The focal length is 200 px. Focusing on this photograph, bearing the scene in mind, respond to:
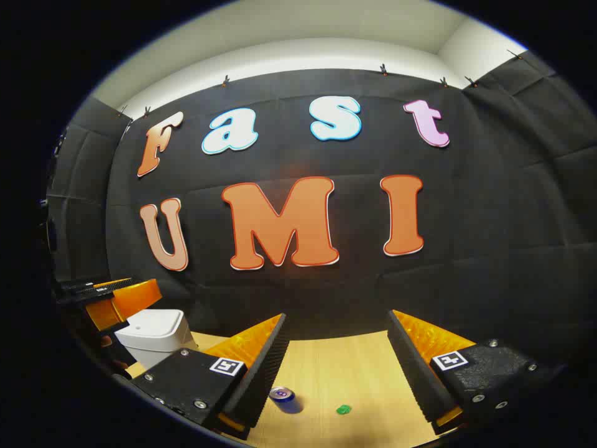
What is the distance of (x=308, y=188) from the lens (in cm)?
57.5

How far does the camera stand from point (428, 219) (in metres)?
0.558

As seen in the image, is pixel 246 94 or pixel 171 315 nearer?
pixel 171 315

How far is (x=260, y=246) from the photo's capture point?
1.928 ft

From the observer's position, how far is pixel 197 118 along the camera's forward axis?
2.130ft

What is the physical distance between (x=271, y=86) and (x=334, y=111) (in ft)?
1.015

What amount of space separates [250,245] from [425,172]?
640 millimetres

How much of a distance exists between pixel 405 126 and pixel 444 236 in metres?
0.486

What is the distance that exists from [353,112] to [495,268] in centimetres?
90.1

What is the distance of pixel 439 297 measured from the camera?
55.8cm

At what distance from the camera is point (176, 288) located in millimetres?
631

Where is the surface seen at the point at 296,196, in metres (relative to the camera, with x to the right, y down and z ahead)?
(-0.008, -0.092, 0.577)

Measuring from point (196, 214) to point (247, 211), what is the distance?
0.193 meters

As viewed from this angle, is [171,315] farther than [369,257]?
No

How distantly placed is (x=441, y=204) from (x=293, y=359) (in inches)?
30.85

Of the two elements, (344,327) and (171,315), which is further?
(344,327)

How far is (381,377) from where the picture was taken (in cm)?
34.8

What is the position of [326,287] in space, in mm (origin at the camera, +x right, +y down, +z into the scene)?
(81, 223, 580)

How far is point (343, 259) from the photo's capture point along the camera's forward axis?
1.871 ft

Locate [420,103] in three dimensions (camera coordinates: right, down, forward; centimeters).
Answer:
(48.3, -59.2, 57.4)

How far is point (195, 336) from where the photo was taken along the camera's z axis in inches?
25.13
